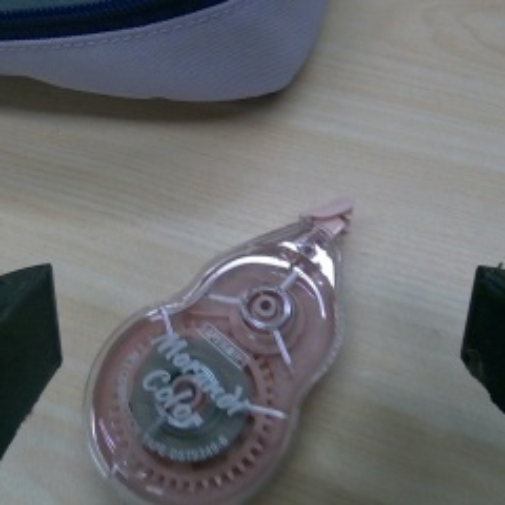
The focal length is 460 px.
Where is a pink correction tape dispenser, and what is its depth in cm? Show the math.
Pixel: (228, 369)
Edges: (152, 307), (311, 389)
Size in pixels = sqrt((311 - 152)^2 + (389 - 307)^2) = 179 px
True size: about 4.3 cm
Depth = focal length * true size / size in pixels = 460 * 4.3 / 179 = 11.1 cm
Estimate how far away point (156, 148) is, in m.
0.161
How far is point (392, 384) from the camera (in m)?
0.119
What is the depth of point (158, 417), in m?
0.101
